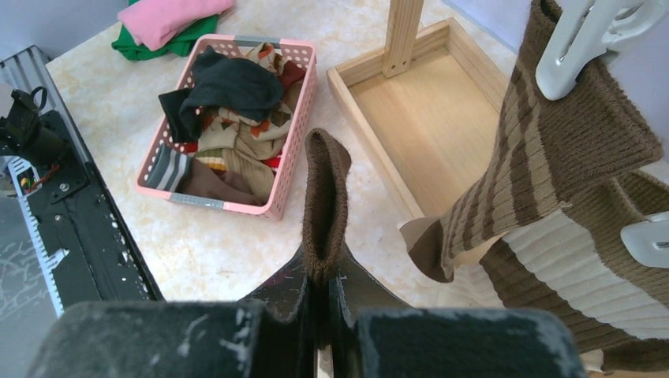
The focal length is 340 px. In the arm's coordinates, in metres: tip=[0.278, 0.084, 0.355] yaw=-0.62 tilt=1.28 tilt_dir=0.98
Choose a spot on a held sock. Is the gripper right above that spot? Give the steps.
Held sock: pixel (325, 198)
Spot straight below the gripper: (325, 238)
Error right in the picture: about 0.003 m
Error up in the picture: about 0.002 m
Picture right, in the arm's axes = (cos(yaw), sin(yaw)) = (cos(-0.62), sin(-0.62)) = (0.814, -0.581)
Picture up, in the arm's axes = (-sin(yaw), cos(yaw)) = (0.581, 0.814)
Move = error right * picture right + error up * picture up = 0.003 * (0.814, -0.581) + 0.002 * (0.581, 0.814) = (0.004, 0.000) m
New position = tip + move = (0.278, 0.084) + (0.004, 0.000) = (0.282, 0.084) m
Distance to move = sqrt(0.004^2 + 0.000^2) = 0.004 m
Lined up (within 0.02 m)? 0.004 < 0.02, so yes
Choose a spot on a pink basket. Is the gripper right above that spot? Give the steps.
Pink basket: pixel (229, 206)
Spot straight below the gripper: (325, 238)
Error right in the picture: about -0.156 m
Error up in the picture: about 0.120 m
Picture right, in the arm's axes = (cos(yaw), sin(yaw)) = (cos(-0.62), sin(-0.62)) = (0.814, -0.581)
Picture up, in the arm's axes = (-sin(yaw), cos(yaw)) = (0.581, 0.814)
Move = error right * picture right + error up * picture up = -0.156 * (0.814, -0.581) + 0.120 * (0.581, 0.814) = (-0.057, 0.188) m
New position = tip + move = (0.278, 0.084) + (-0.057, 0.188) = (0.221, 0.272) m
Distance to move = sqrt((-0.057)^2 + 0.188^2) = 0.196 m
Lined up (within 0.02 m)? 0.196 >= 0.02, so no
